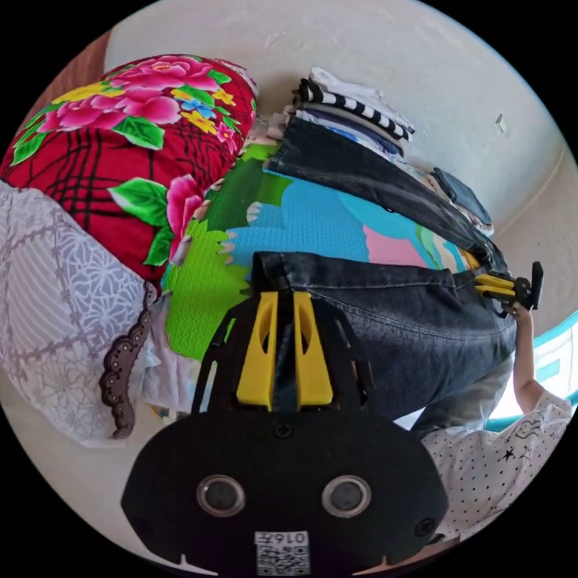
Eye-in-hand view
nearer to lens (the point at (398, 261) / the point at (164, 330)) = point at (164, 330)
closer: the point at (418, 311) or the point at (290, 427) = point at (290, 427)
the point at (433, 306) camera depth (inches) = 11.6
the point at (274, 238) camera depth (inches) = 11.0
